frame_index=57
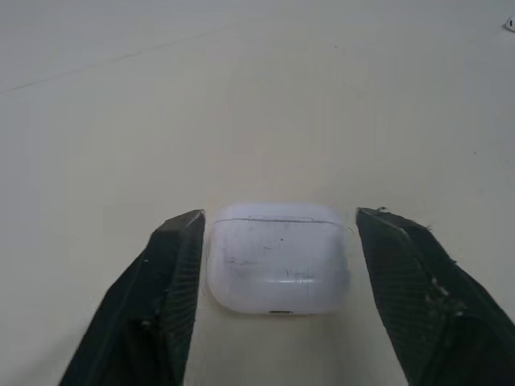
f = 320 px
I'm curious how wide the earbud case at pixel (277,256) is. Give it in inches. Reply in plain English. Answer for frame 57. The earbud case at pixel (277,256) has a width of 1.8 inches.
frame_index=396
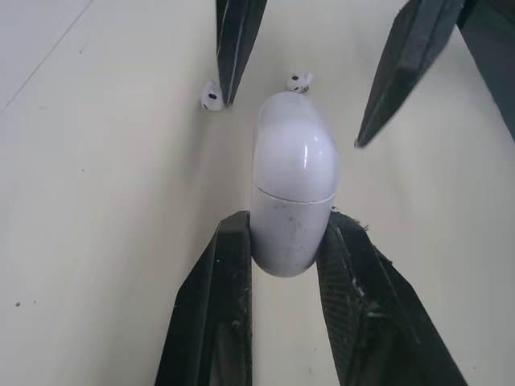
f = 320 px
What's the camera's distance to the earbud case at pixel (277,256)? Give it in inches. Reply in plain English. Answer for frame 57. The distance between the camera and the earbud case at pixel (277,256) comes out to 4.0 inches.
